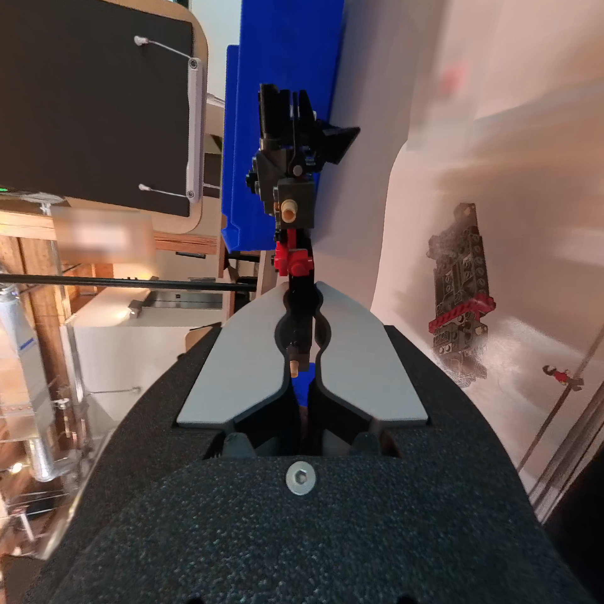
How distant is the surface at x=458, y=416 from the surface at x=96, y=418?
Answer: about 653.7cm
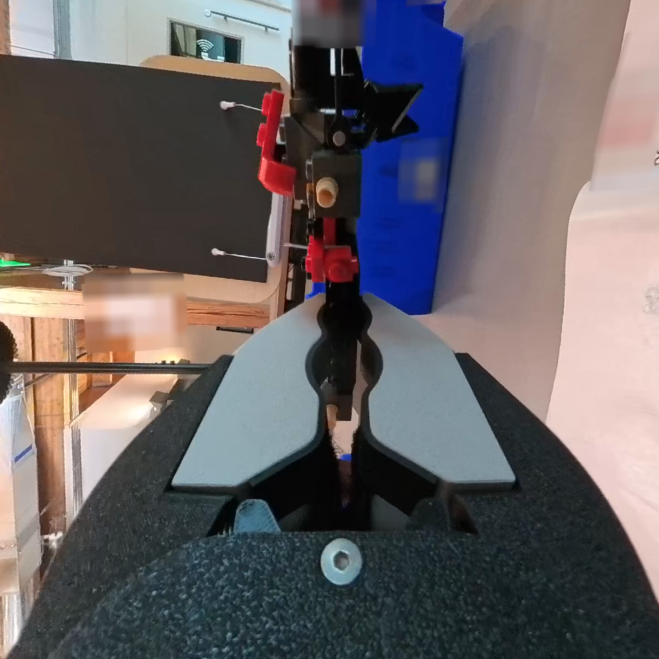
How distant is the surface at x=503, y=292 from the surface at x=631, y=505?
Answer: about 14.7cm
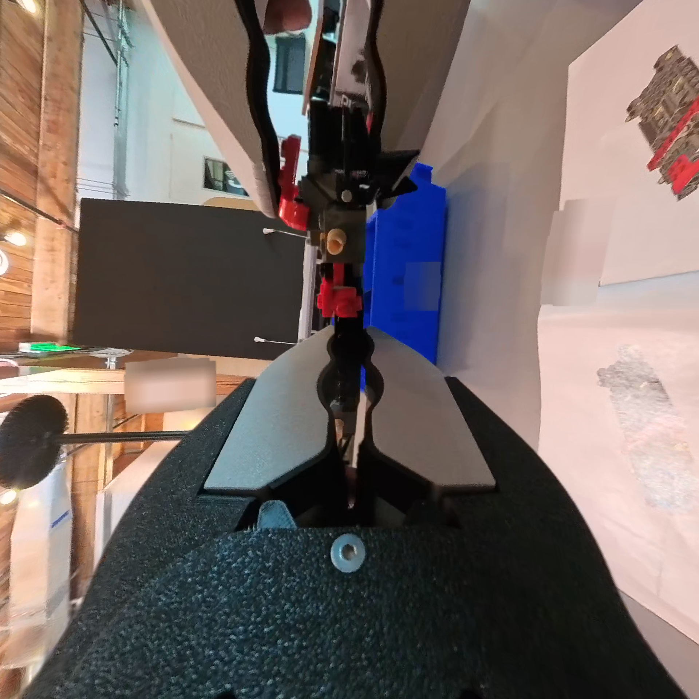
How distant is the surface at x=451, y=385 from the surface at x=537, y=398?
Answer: about 20.3cm
